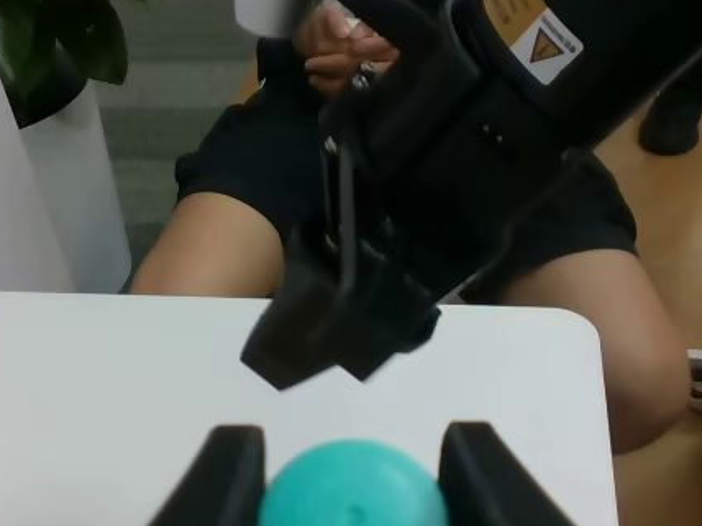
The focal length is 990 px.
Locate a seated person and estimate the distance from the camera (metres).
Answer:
[286, 181], 1.069 metres

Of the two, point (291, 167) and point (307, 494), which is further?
point (291, 167)

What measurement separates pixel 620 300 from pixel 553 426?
38.7 centimetres

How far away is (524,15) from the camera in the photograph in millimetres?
269

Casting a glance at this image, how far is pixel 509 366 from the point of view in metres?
0.596

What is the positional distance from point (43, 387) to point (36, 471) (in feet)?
0.231

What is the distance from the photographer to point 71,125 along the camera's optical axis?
156.6 cm

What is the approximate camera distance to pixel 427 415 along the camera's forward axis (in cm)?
57.0

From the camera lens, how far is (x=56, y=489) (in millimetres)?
553

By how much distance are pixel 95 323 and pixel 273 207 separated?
0.405 meters

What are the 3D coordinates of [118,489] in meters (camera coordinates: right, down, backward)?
(-0.128, 0.125, -0.549)

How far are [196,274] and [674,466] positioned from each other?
901 mm

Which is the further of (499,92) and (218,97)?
(218,97)

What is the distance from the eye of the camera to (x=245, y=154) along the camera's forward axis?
108.5cm

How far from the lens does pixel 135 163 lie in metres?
2.177

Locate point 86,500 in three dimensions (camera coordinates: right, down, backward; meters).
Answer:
(-0.145, 0.130, -0.545)

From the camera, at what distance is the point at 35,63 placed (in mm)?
1428

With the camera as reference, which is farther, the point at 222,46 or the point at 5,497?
the point at 222,46
